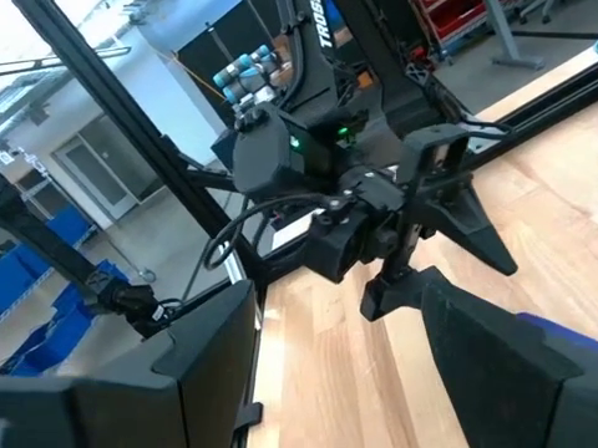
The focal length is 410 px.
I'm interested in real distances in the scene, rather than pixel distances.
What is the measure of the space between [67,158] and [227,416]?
5.55 metres

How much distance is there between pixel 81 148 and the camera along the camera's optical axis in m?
4.87

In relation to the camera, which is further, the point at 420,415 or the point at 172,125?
the point at 172,125

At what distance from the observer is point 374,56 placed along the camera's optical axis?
1.728 ft

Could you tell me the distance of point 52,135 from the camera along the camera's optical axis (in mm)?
4635

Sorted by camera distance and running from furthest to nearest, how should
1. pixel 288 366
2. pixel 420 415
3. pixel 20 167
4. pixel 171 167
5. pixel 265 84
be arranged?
pixel 20 167, pixel 265 84, pixel 171 167, pixel 288 366, pixel 420 415

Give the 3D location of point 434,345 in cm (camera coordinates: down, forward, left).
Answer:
(3.0, 9.8, -3.3)

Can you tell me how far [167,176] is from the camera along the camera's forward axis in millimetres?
589

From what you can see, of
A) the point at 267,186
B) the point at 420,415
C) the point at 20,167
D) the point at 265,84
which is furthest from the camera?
the point at 20,167

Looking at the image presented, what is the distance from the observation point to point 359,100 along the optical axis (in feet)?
1.24

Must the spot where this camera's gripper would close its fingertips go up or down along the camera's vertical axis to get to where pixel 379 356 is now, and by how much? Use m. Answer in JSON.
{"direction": "down", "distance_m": 0.117}

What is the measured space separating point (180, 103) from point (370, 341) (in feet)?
15.81

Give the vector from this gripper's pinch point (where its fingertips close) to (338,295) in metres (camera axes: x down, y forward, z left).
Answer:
(0.077, 0.430, -0.042)

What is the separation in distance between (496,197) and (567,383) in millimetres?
494

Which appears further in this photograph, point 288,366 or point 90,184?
point 90,184

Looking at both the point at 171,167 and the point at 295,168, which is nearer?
the point at 295,168

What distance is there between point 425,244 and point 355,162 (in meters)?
0.21

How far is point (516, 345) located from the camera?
0.222ft

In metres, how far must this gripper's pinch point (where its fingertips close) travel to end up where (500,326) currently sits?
0.04

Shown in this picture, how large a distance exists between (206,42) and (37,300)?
9.535ft

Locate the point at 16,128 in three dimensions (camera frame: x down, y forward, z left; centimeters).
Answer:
(-107.5, 449.0, 318.1)

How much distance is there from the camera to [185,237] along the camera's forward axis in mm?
4286

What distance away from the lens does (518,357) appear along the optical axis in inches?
2.60

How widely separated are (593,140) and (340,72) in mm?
327

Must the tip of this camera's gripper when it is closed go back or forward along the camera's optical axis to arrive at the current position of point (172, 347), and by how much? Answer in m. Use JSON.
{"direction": "back", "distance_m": 0.042}

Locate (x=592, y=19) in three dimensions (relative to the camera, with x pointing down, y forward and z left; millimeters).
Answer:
(-1375, 2675, -1967)

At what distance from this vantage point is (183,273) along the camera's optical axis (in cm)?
350.1
